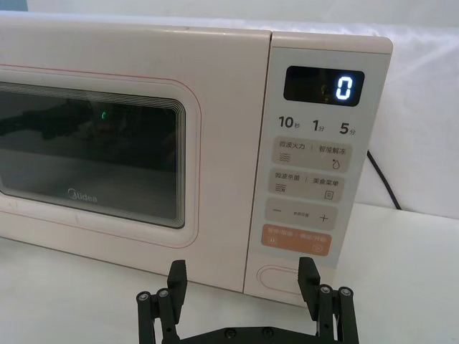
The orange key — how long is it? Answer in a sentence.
End to end, the orange key spans about 5.9 centimeters.
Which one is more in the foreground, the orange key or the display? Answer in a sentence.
Of the two, the orange key and the display, the one nearest the camera is the display.
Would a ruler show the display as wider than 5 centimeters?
no
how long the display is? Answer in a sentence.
A ruler laid along the display would read about 5.3 centimeters.
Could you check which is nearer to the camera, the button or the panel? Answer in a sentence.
Between the button and the panel, the one closer to the camera is the panel.
